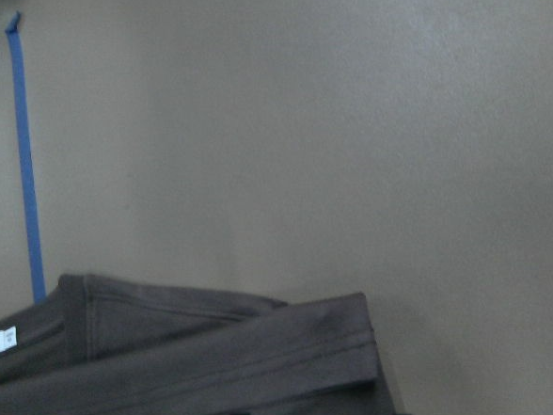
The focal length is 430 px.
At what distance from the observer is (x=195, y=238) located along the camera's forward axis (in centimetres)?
26.3

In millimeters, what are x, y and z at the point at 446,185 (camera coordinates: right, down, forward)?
(89, -11, 225)

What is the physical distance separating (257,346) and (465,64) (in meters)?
0.190

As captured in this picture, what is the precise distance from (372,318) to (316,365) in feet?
0.128

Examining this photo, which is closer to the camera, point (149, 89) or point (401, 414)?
point (401, 414)

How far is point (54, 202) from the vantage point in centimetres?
29.7

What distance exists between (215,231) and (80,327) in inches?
4.25

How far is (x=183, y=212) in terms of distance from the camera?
26.7cm

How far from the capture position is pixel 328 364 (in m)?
0.230

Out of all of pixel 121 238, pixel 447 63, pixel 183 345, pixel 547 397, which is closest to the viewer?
pixel 547 397

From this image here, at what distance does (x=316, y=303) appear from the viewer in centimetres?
23.7

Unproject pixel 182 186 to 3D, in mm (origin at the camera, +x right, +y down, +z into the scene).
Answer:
(-58, -13, 270)

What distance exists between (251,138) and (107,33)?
0.441 ft

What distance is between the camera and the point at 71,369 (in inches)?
10.86

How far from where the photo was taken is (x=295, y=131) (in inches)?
9.96

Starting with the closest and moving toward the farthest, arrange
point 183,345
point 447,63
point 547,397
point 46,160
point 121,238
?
point 547,397 → point 447,63 → point 183,345 → point 121,238 → point 46,160

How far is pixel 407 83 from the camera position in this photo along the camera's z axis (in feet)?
0.779

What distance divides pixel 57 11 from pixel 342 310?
28.9 centimetres

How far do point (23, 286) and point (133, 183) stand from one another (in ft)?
0.344

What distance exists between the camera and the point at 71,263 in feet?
0.941

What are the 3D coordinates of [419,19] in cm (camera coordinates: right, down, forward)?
(8.0, -10.5, 24.0)

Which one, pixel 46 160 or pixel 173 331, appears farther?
pixel 46 160

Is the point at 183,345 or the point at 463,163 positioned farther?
the point at 183,345
